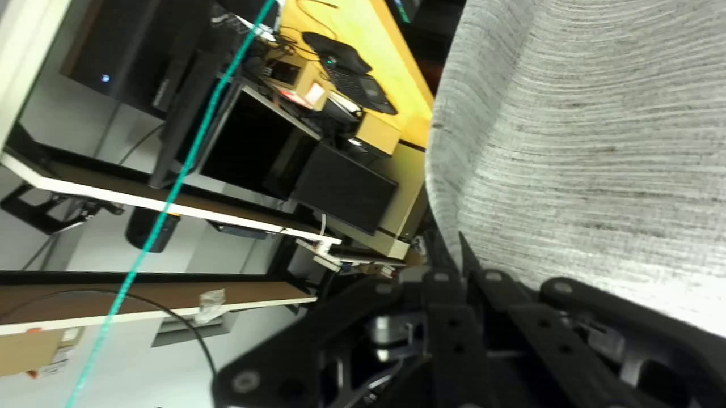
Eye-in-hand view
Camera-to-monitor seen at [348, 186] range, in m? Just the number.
2.42
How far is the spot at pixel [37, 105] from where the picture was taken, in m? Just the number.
1.30
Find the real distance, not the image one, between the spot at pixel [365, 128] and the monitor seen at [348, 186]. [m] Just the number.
0.36
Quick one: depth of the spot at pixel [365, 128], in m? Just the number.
2.26
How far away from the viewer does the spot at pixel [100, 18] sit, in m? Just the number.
1.16
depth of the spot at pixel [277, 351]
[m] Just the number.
0.09
